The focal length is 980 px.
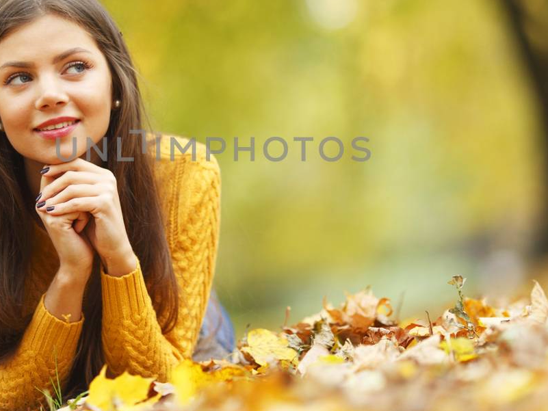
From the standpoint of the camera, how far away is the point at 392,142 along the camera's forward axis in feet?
65.5

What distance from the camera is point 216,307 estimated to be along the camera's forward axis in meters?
3.43

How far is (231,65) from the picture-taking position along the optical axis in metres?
10.6

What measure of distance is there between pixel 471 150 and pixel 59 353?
35.7 ft

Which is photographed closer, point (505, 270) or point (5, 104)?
point (5, 104)

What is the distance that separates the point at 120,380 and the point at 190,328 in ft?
2.91

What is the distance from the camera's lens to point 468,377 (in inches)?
64.8

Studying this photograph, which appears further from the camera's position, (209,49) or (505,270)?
(505,270)

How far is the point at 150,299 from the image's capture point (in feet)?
8.58

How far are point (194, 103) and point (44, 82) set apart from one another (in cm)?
798

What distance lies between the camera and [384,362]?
1.95 metres

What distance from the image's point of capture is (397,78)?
1185cm

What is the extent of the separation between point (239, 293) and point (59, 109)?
145 centimetres

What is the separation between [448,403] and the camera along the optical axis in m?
1.42

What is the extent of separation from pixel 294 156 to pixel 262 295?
3.65 m

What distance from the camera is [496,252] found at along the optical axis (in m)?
41.0

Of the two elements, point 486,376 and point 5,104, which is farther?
point 5,104

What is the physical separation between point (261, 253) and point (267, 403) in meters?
14.4

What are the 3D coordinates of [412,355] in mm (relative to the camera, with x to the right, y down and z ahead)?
(269, 293, 1964)

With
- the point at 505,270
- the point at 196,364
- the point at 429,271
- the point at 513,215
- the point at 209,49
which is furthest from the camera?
the point at 429,271

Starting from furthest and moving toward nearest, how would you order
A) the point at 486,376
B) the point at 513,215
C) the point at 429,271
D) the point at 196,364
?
the point at 429,271, the point at 513,215, the point at 196,364, the point at 486,376

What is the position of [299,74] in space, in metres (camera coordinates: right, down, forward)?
(0.38, -1.90, 14.16)

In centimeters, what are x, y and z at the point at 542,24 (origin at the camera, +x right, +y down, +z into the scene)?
(260, -176, 962)
